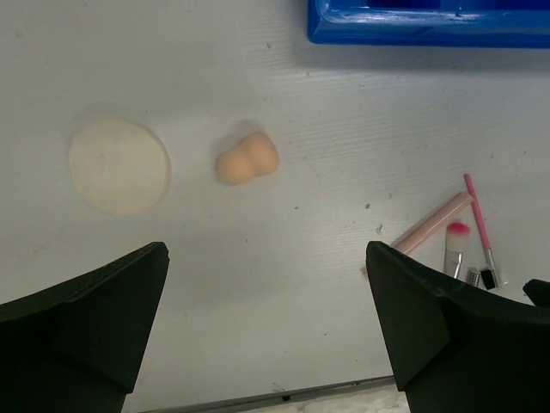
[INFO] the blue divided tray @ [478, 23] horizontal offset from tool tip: 0.13 m right
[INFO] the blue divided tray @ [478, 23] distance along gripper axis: 0.14 m
